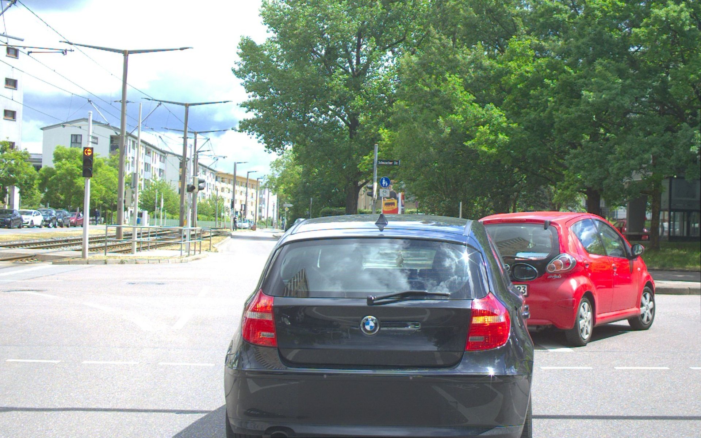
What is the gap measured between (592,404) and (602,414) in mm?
540

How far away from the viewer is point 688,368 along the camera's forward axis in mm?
11729

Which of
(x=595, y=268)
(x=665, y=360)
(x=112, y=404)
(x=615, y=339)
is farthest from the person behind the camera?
(x=615, y=339)

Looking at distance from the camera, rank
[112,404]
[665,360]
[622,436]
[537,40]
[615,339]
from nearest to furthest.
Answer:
[622,436]
[112,404]
[665,360]
[615,339]
[537,40]

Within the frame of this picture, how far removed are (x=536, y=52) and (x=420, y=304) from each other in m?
41.0

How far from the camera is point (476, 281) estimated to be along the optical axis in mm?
7792

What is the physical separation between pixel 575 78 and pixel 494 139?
3648 millimetres

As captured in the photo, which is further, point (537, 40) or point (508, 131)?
point (537, 40)

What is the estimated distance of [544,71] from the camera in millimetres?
45628

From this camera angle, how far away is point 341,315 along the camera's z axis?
20.7ft

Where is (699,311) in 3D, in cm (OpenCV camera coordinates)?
(531, 145, 1889)

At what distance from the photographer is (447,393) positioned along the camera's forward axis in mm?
6200

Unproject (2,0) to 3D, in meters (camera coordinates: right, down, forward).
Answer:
(-9.21, -5.67, 33.32)

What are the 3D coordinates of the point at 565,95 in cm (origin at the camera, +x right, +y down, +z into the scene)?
(752, -409, 4327)

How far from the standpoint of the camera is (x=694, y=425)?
8.61 meters

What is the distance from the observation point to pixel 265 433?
6.44 meters

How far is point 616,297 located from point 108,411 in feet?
22.4

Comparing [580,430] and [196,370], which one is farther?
[196,370]

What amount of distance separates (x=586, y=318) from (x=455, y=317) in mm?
7039

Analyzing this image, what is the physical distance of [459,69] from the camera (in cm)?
5169

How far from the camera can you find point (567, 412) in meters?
9.10

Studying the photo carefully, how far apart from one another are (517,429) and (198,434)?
2.60 m
